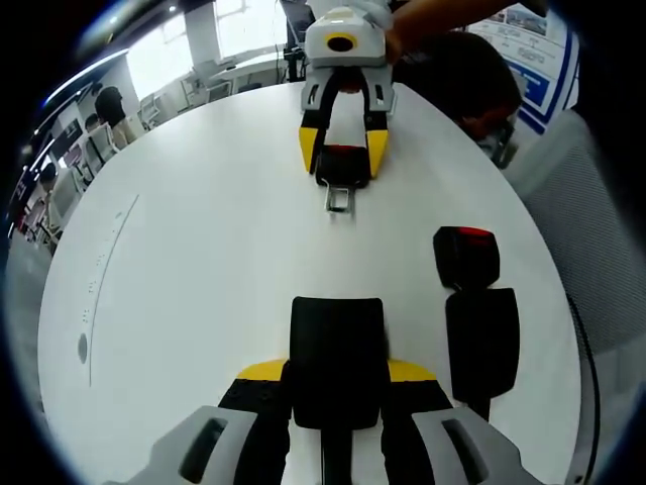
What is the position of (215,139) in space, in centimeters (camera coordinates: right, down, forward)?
(-19.5, -19.8, 27.5)

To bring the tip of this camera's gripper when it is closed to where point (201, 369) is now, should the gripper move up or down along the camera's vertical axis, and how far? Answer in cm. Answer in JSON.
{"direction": "down", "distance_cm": 2.0}

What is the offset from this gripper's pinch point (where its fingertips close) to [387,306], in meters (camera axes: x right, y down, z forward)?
(0.033, -0.026, 0.024)

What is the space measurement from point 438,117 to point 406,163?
0.220 m

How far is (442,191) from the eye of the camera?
196 millimetres

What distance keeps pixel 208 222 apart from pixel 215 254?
0.138ft

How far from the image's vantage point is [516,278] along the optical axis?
14.5cm

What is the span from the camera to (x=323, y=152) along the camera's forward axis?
7.44 inches

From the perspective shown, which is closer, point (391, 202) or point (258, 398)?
point (258, 398)

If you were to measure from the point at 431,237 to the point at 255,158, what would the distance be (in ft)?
0.718

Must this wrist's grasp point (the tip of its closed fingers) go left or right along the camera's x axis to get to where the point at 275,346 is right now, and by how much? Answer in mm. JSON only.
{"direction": "left", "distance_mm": 41}

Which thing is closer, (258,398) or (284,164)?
(258,398)

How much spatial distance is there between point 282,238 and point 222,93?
2.185 m

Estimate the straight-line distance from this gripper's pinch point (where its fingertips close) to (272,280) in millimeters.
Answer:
74

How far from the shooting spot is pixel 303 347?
0.096 meters

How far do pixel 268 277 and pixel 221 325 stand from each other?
0.168 feet

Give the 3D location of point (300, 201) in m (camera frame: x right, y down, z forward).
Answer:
(-0.030, -0.053, 0.189)

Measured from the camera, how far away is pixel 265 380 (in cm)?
8.1

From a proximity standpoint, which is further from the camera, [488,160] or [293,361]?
[488,160]

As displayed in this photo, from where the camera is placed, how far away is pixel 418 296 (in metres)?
0.142

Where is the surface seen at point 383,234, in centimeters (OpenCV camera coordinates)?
(4.0, -2.0, 16.9)

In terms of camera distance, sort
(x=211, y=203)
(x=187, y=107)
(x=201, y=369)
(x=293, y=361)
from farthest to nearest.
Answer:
(x=187, y=107), (x=211, y=203), (x=201, y=369), (x=293, y=361)

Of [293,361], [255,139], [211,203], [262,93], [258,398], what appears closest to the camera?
[258,398]

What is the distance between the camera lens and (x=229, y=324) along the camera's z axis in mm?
134

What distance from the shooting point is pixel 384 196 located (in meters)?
0.191

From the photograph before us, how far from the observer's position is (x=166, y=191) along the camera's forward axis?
0.217 meters

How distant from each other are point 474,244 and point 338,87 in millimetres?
221
